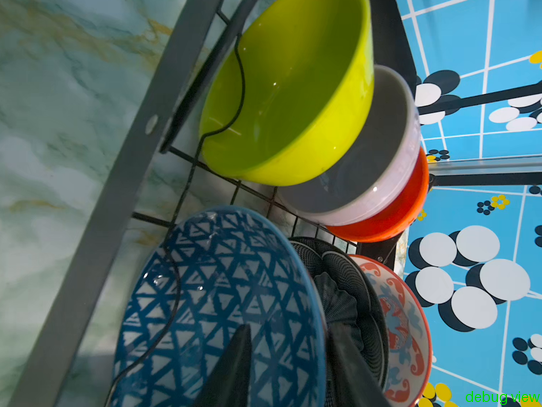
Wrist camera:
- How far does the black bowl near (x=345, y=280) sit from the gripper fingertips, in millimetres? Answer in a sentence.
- It's 81 millimeters.
